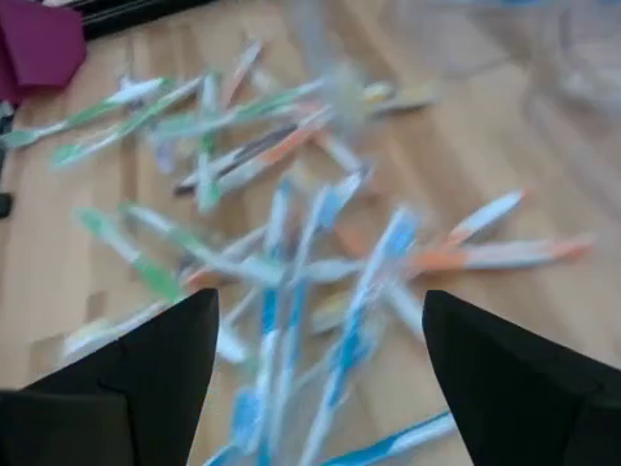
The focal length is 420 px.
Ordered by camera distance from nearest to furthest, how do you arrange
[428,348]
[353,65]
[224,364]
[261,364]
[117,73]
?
[428,348]
[261,364]
[224,364]
[353,65]
[117,73]

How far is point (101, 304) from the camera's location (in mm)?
301

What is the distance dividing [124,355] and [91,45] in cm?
56.4

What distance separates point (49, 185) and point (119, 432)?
39.7cm

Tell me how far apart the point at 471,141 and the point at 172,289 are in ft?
0.834

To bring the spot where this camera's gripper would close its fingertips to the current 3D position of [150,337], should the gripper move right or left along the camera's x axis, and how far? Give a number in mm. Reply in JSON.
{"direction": "left", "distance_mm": 32}

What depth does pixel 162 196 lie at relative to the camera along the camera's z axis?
352mm

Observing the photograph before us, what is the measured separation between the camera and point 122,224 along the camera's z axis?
34.0cm

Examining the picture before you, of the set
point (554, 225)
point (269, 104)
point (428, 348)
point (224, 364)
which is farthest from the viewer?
point (269, 104)

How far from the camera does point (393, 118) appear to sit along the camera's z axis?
0.369 m

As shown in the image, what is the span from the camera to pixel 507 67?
0.385m

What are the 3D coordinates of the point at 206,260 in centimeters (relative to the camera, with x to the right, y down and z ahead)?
(-6.8, 1.8, 27.0)

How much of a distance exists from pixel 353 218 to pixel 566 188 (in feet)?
0.492

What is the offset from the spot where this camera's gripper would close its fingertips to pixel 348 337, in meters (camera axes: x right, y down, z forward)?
(0.019, 0.041, 0.137)

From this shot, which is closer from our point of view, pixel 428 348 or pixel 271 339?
pixel 428 348

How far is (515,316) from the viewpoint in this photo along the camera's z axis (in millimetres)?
262

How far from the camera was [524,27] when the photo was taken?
0.411 m

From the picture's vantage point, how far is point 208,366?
9.5 centimetres

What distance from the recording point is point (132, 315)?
0.922 feet

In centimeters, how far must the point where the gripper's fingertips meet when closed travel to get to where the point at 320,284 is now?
16.1

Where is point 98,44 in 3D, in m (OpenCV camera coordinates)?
(-0.264, -0.235, 0.507)

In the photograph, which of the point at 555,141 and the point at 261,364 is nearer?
the point at 261,364

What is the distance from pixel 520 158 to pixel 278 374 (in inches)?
9.46

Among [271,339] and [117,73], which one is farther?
[117,73]

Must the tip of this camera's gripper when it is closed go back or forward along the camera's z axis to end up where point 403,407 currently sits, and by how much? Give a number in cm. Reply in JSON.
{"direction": "forward", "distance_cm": 13.1}

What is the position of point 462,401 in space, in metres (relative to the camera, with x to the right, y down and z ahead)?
(0.032, 0.035, 0.090)

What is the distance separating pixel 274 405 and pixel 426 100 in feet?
0.919
